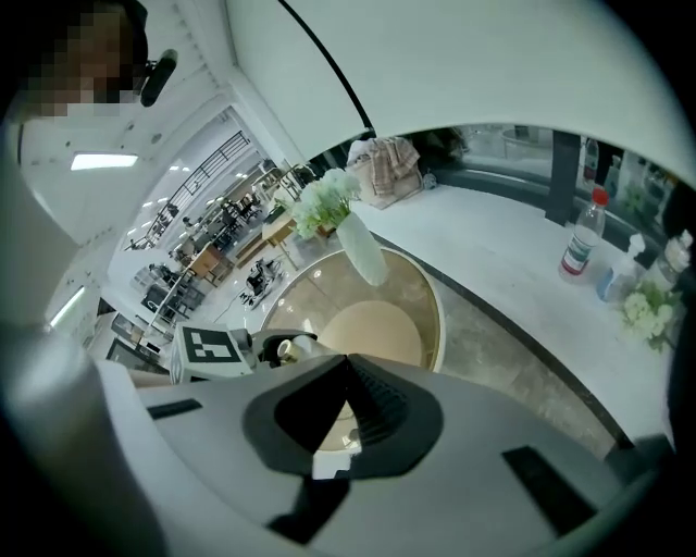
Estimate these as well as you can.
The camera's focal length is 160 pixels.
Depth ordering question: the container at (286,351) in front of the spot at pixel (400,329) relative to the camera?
yes

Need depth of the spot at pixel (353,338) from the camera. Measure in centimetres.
roughly 68.8 centimetres

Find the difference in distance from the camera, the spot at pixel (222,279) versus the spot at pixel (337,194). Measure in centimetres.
roughly 292.8 centimetres

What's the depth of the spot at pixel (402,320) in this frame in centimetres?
roughly 61.4 centimetres

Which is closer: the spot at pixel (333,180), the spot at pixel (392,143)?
the spot at pixel (333,180)

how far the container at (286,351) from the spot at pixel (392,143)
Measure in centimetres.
roughly 86.3 centimetres

